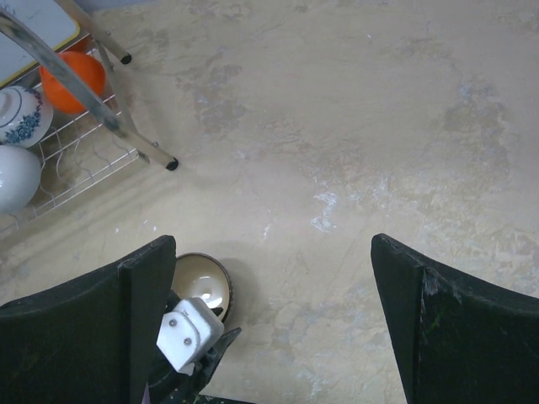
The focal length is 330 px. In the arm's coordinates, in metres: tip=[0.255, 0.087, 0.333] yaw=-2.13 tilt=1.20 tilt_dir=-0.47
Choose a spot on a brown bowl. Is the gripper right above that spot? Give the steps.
Brown bowl: pixel (200, 277)
Spot straight below the gripper: (331, 284)
Gap right in the picture ≈ -0.190 m
Gap up in the picture ≈ 0.015 m
Picture right, in the arm's axes = (cos(yaw), sin(yaw)) = (cos(-2.13), sin(-2.13)) = (-0.531, -0.848)
Picture up, in the arm's axes = (-sin(yaw), cos(yaw)) = (0.848, -0.531)
Move = gap right × picture right + gap up × picture up = -0.190 × (-0.531, -0.848) + 0.015 × (0.848, -0.531) = (0.114, 0.153) m
Goal = tip + move = (0.255, 0.087) + (0.114, 0.153) = (0.369, 0.240) m
Length of the move = √(0.114² + 0.153²) = 0.191 m
Lined up (within 0.02 m)? 0.191 ≥ 0.02, so no
